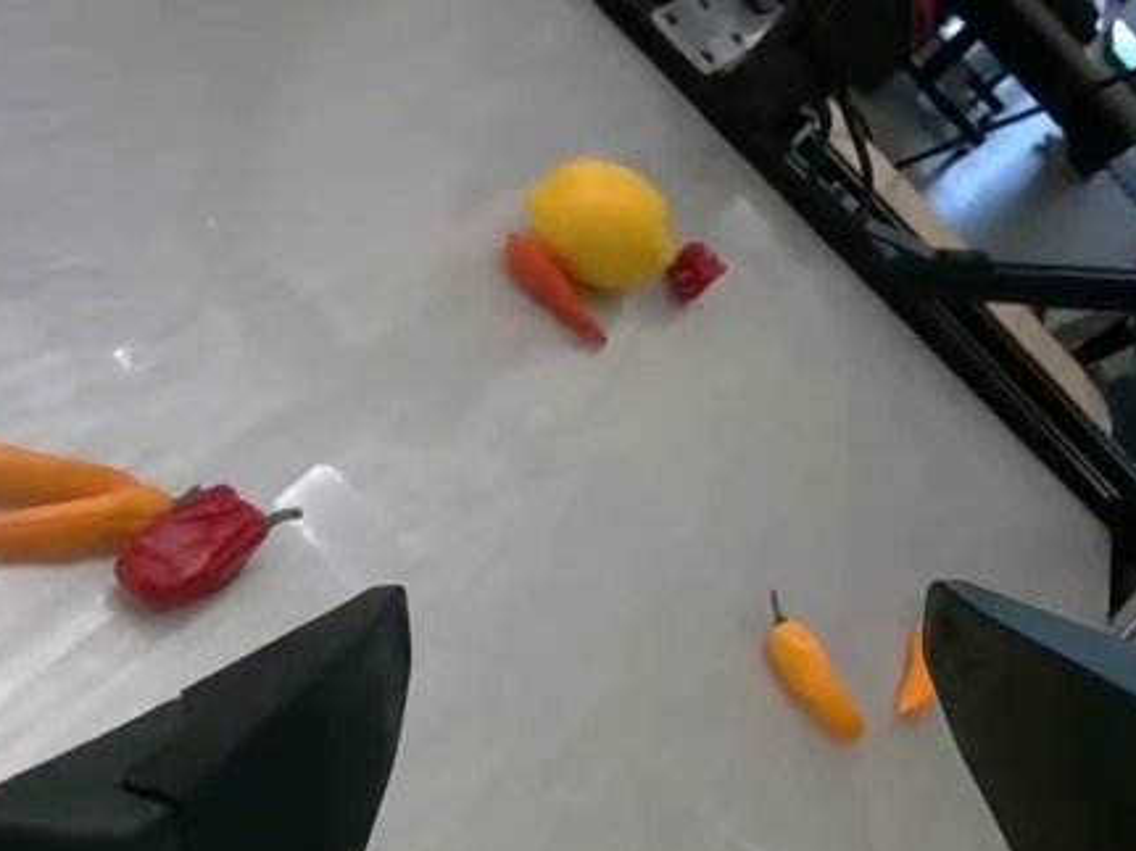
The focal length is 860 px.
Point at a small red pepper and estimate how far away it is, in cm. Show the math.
Position in the image: (188, 554)
Opposite edges: (139, 600), (245, 501)
Size in pixels = sqrt((245 - 139)^2 + (600 - 501)^2) = 145 px
Physical size: about 3.5 cm
Depth = focal length * physical size / size in pixels = 860 * 3.5 / 145 = 20.8 cm
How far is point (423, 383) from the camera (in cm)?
30.7
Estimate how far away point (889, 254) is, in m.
0.531
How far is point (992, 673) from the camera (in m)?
0.091
